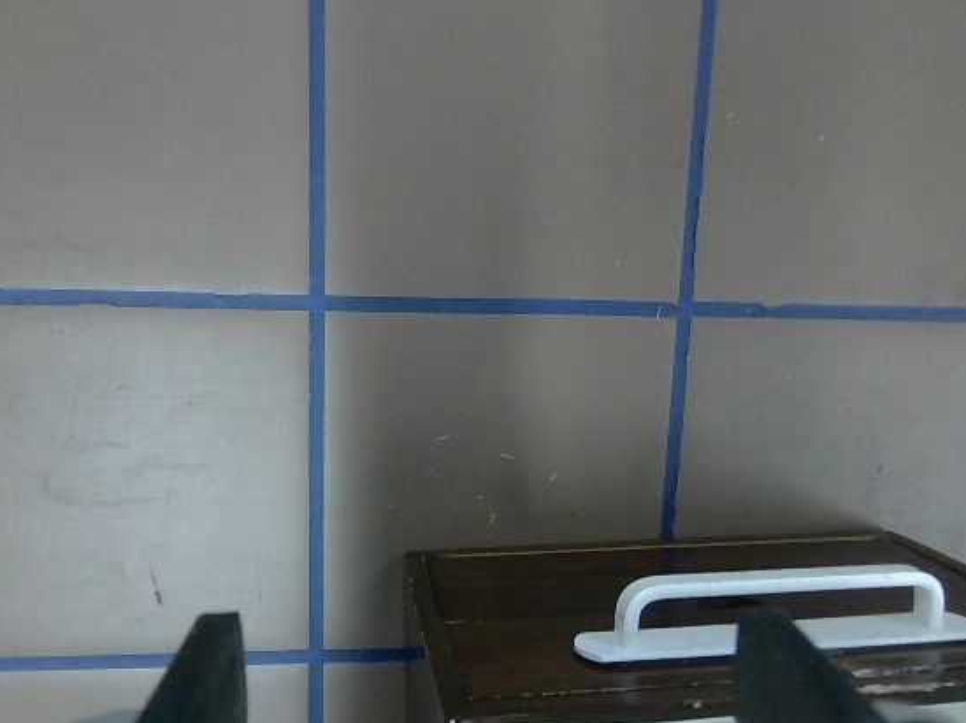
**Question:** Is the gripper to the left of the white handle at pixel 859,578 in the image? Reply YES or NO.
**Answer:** YES

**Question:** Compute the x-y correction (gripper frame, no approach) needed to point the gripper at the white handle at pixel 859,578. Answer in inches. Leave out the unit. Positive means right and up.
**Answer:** 7.8, -3.6

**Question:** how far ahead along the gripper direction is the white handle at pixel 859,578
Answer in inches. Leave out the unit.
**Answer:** 9.6

